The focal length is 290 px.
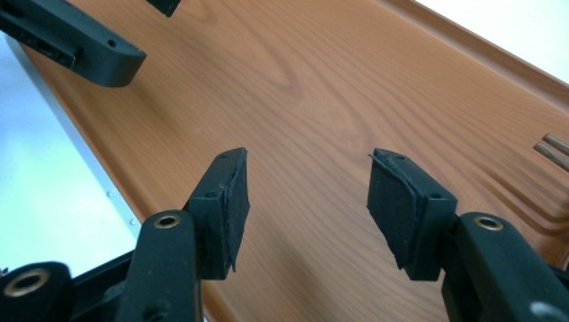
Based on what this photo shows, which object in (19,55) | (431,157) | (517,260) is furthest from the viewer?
(19,55)

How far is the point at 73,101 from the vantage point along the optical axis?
18.6cm

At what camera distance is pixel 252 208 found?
0.156m

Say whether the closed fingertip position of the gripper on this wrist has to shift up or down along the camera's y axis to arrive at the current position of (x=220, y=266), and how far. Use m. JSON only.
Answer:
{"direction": "down", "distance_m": 0.021}

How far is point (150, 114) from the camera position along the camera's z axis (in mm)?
184

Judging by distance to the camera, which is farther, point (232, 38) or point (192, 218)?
point (232, 38)

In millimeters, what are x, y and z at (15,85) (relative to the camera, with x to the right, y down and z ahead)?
(-178, -50, 192)

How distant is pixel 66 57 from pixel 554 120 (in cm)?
28.1

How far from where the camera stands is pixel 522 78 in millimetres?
213

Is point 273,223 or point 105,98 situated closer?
point 273,223

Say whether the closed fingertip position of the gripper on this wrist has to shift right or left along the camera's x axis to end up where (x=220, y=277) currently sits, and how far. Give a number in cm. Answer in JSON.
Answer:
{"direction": "left", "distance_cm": 2.6}

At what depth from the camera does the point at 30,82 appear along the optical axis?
194 millimetres

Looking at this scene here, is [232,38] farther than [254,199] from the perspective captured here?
Yes

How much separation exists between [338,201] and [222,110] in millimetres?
94

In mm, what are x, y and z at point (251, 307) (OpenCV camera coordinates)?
(-15, 66, 131)

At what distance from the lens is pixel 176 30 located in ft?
0.748

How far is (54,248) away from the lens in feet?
0.465

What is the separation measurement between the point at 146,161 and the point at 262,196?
0.229ft

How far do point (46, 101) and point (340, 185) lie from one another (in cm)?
19.4

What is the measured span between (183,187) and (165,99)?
0.218ft

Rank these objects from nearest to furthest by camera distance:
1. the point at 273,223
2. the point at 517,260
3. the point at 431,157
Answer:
1. the point at 517,260
2. the point at 273,223
3. the point at 431,157

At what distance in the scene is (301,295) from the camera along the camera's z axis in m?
0.135

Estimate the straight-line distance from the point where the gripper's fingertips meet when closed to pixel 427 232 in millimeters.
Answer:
48

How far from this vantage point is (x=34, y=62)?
0.653 ft

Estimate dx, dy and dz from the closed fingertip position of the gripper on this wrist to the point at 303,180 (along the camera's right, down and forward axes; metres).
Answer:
(0.002, 0.005, 0.054)

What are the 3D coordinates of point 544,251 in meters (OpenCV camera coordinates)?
(0.133, 0.046, 0.148)

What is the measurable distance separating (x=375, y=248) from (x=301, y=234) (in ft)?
0.125
